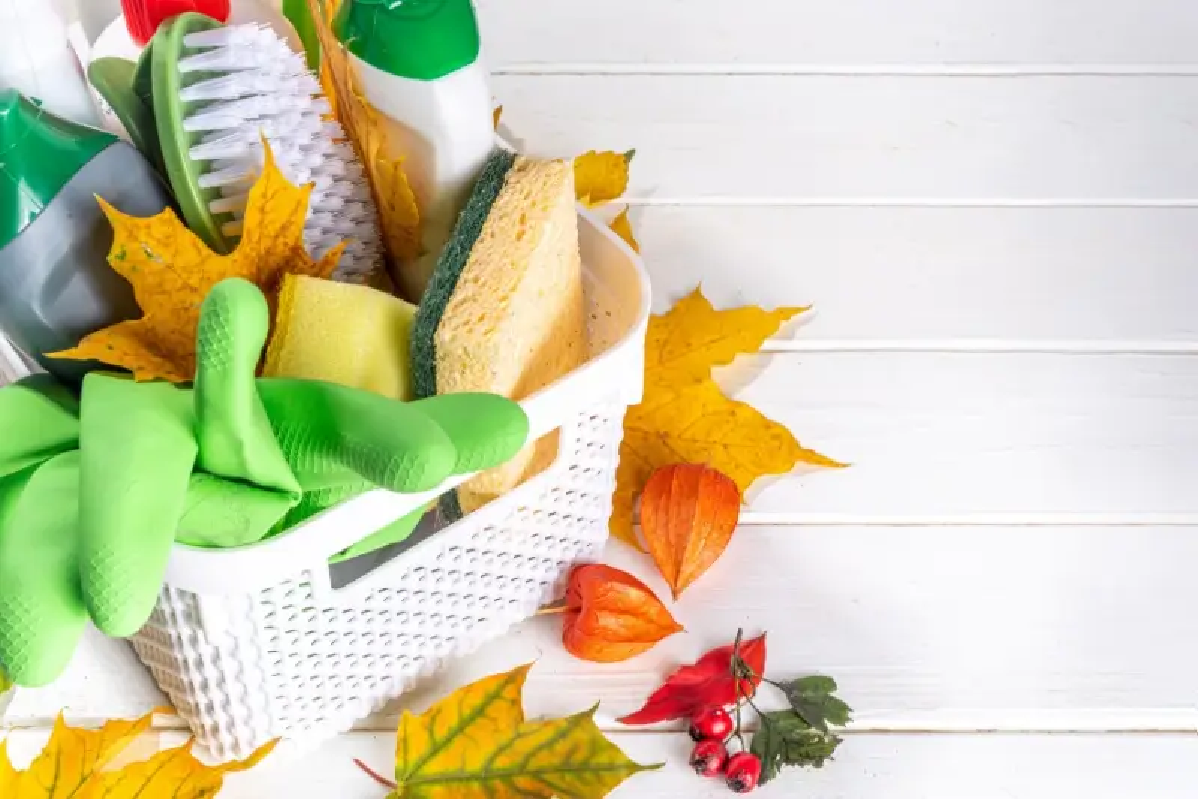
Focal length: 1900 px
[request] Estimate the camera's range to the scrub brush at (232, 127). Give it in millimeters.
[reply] Approximately 691 millimeters
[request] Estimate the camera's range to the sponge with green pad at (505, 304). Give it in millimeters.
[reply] Approximately 676 millimeters
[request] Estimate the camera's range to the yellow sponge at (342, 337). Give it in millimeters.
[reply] Approximately 677 millimeters
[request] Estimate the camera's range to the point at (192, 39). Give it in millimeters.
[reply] Approximately 687 millimeters
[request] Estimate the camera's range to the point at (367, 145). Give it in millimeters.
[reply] Approximately 741 millimeters
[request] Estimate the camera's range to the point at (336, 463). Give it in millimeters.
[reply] Approximately 609 millimeters
